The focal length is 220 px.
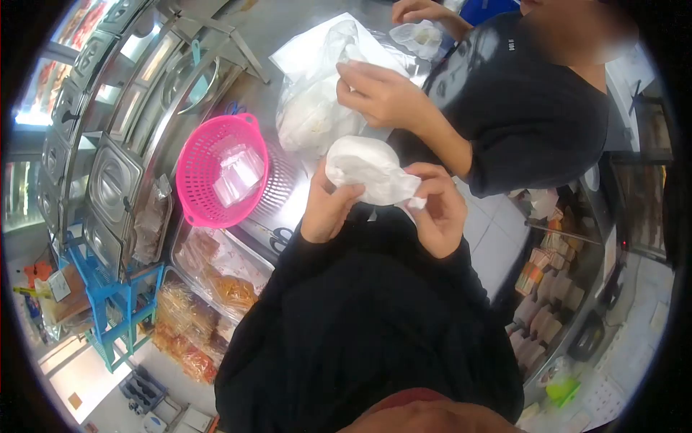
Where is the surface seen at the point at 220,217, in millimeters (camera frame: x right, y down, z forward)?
(-264, 4, 425)

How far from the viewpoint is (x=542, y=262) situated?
3.798 ft

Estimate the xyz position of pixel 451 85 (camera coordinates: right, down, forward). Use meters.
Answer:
(0.205, -0.248, 0.333)

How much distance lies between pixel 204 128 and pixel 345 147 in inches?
13.70

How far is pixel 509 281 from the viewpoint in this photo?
132.0 cm

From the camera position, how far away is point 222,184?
1.550ft

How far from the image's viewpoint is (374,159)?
223 mm

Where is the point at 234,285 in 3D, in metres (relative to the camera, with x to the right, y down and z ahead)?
(-0.278, 0.178, 0.496)

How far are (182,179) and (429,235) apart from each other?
484mm

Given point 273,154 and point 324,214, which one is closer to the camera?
point 324,214

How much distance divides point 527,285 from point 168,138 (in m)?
2.240

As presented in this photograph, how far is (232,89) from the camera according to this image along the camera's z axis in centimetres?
49.0

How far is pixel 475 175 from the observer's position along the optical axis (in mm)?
308

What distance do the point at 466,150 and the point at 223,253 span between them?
576 mm

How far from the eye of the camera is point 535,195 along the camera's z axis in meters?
1.148

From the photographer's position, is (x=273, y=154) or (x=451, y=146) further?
(x=273, y=154)

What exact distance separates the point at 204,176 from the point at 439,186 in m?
0.499

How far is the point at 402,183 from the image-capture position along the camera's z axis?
239 mm

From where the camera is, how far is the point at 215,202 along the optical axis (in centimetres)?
46.3

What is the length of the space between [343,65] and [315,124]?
168 millimetres
